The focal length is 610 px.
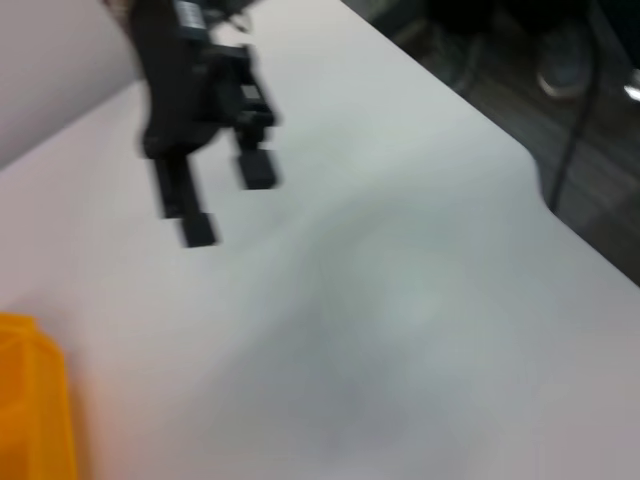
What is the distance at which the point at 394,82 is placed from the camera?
539 mm

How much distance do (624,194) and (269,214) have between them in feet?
2.958

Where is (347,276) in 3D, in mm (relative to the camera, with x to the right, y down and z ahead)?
(25, 24, 439)

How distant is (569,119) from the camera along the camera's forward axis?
129.5 cm

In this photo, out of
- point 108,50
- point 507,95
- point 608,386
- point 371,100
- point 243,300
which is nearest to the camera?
point 608,386

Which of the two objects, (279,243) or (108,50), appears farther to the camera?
(108,50)

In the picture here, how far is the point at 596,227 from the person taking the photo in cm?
113.8

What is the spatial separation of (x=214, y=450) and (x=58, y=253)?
272mm

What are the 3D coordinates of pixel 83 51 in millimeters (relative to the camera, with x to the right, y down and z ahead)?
(-266, -222, 711)

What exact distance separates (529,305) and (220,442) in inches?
8.51

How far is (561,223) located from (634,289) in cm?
6.3

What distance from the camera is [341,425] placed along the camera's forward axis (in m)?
0.378

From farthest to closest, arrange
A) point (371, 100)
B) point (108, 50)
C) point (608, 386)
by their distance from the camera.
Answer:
point (108, 50), point (371, 100), point (608, 386)

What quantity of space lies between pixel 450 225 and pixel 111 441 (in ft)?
0.931

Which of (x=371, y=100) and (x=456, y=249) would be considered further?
(x=371, y=100)

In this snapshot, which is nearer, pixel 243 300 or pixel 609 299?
pixel 609 299

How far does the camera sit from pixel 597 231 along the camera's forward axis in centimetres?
113.2

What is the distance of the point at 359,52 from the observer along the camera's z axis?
581 millimetres

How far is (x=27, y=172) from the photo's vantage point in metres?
0.665

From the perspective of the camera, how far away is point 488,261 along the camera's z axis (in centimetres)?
40.5

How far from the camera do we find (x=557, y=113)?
4.312 ft

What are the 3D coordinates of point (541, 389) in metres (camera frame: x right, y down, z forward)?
(0.129, 0.083, 0.347)

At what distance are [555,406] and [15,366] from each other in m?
0.368
